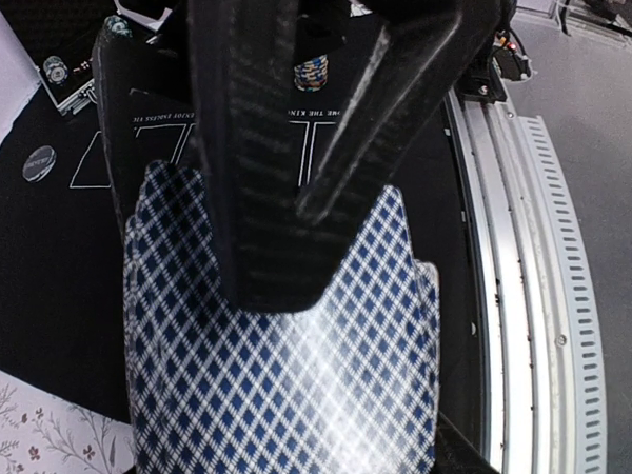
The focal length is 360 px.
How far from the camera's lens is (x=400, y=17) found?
2.40 inches

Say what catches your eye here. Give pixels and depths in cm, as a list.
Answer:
- metal rail [526, 304]: 28.9 cm

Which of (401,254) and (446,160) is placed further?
(446,160)

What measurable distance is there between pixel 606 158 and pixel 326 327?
1.616 feet

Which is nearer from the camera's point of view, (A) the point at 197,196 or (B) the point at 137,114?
(A) the point at 197,196

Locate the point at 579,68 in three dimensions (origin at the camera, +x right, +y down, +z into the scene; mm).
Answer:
(442, -280, 443)

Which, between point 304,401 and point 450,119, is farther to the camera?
point 450,119

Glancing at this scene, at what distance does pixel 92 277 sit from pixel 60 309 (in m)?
0.052

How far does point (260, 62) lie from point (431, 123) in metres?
0.376

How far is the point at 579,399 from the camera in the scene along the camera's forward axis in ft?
0.793

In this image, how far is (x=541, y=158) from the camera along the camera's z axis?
0.360 meters

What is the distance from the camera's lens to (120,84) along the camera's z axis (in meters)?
0.094

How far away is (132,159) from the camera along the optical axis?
98 mm

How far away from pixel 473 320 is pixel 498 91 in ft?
1.009

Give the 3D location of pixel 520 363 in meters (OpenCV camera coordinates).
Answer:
(0.178, 0.110, 0.265)

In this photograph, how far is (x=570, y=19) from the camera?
50.2 cm

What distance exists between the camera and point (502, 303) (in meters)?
0.291

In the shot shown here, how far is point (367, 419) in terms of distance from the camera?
0.063 meters
